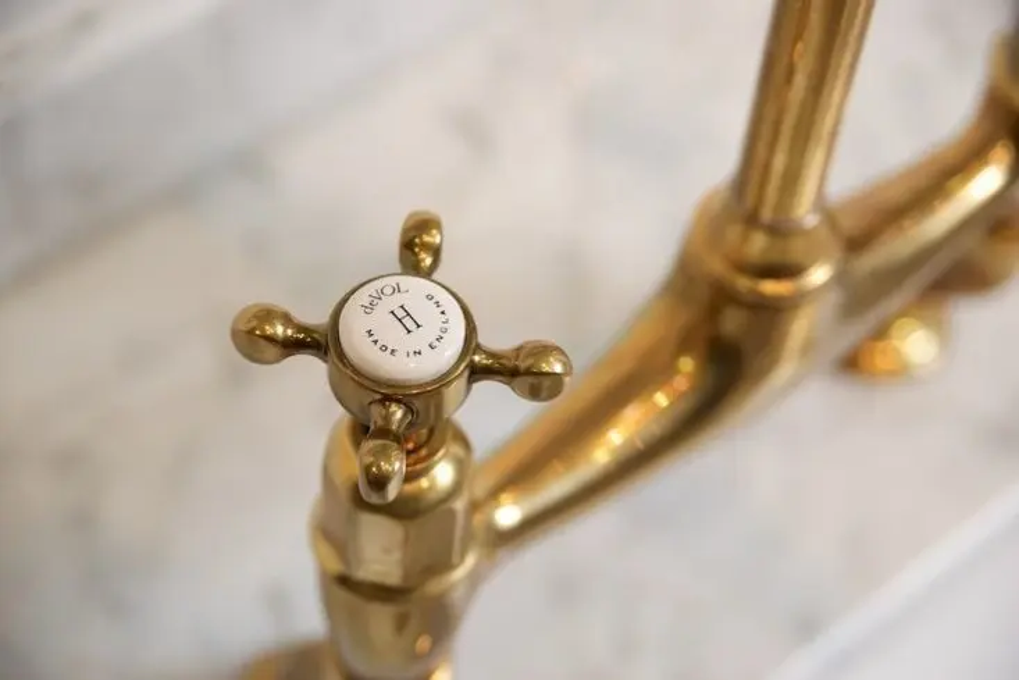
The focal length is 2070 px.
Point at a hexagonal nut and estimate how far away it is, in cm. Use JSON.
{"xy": [399, 522], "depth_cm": 46.5}
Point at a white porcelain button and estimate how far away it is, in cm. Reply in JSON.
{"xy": [402, 330], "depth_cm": 42.6}
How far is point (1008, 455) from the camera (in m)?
0.64
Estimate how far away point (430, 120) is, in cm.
69.4
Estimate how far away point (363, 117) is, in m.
0.69
